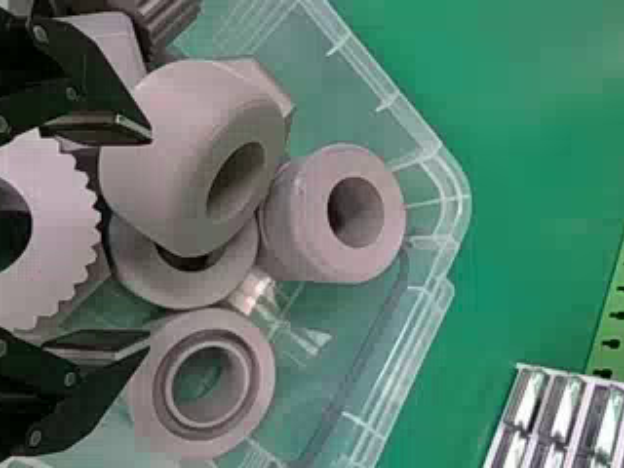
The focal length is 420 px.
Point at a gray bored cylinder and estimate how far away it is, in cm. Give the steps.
Pixel: (307, 229)
Edge pixels: (330, 282), (336, 146)
Size in the image = √((336 − 330)² + (282 − 146)²) = 136 px
Physical size ≈ 9.3 cm
Depth = focal length × physical size / size in the image = 420 × 9.3 / 136 = 28.7 cm
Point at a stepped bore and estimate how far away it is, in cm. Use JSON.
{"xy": [254, 385], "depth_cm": 30.1}
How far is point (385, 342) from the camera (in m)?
0.271
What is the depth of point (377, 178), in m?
0.303
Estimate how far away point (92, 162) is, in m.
0.225
